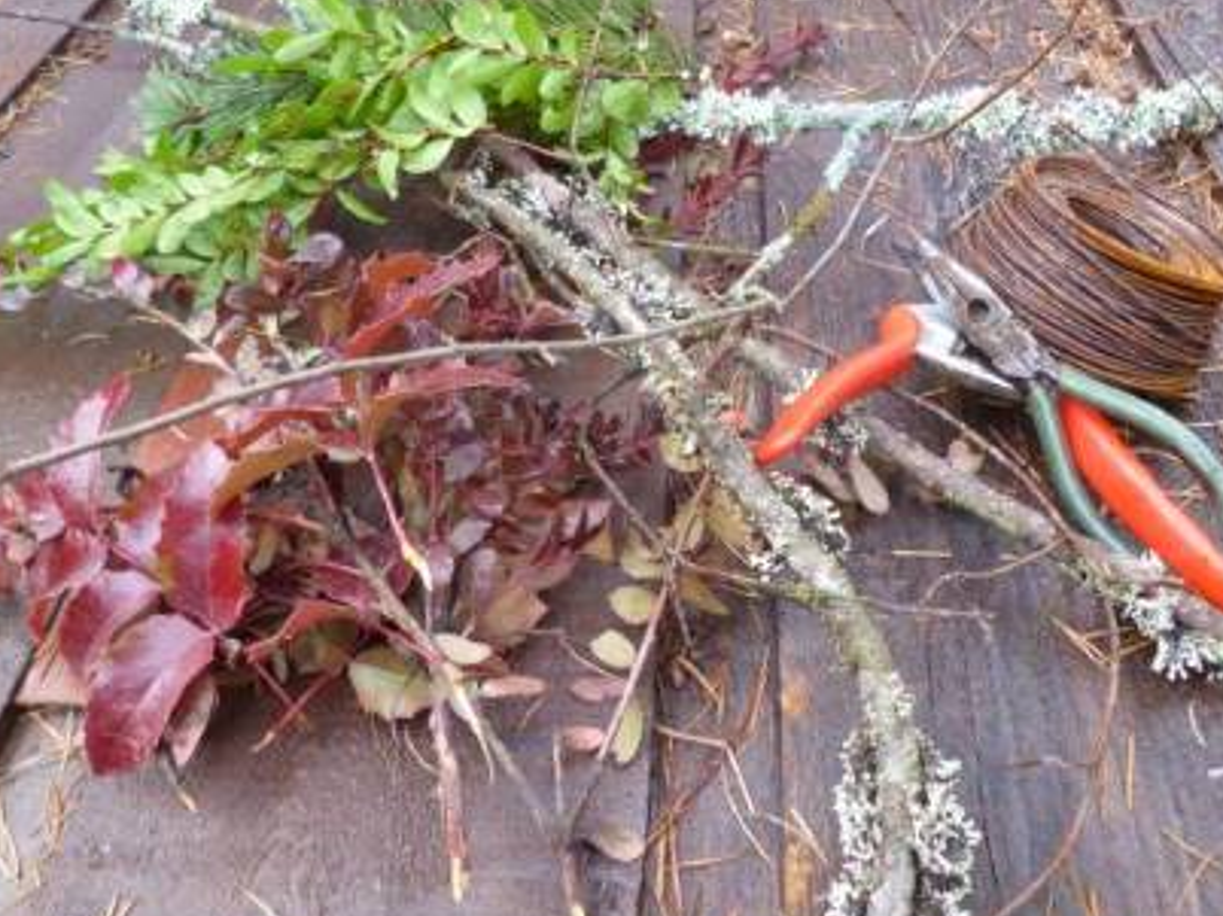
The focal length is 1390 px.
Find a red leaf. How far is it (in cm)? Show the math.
Pixel: (202, 543)
Edges: (196, 448), (211, 625)
Apparent size = √((211 − 196)² + (625 − 448)²) = 178 px
Real size ≈ 5.3 cm
Distance from the camera = focal length × real size / apparent size = 1390 × 5.3 / 178 = 41.4 cm
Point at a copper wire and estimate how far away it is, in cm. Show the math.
Pixel: (1105, 269)
Edges: (987, 202), (1215, 330)
Apparent size = √((1215 − 987)² + (330 − 202)²) = 261 px
Real size ≈ 9.4 cm
Distance from the camera = focal length × real size / apparent size = 1390 × 9.4 / 261 = 50.1 cm
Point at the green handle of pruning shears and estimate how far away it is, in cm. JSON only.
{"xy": [1166, 436], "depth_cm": 47.9}
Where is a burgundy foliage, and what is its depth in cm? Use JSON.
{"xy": [305, 506], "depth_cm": 46.5}
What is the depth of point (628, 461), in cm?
49.2
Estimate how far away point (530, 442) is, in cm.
47.7
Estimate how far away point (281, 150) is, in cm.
52.6
